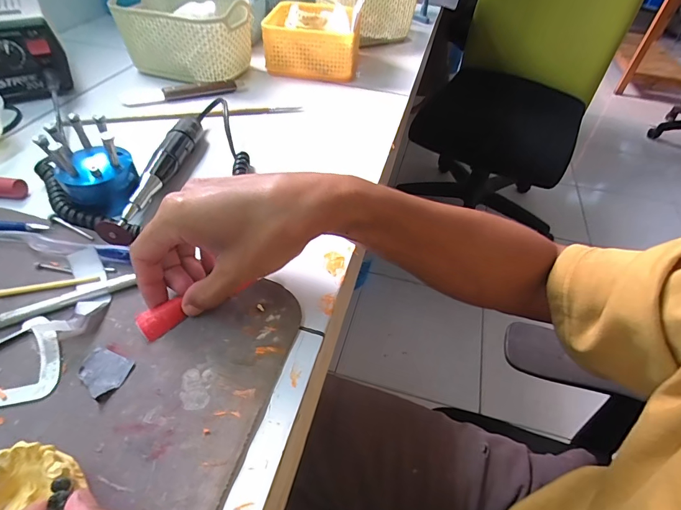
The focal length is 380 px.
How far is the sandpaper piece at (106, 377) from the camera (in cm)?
23.3
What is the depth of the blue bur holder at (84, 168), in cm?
32.6
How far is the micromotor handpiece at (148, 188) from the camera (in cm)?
35.3
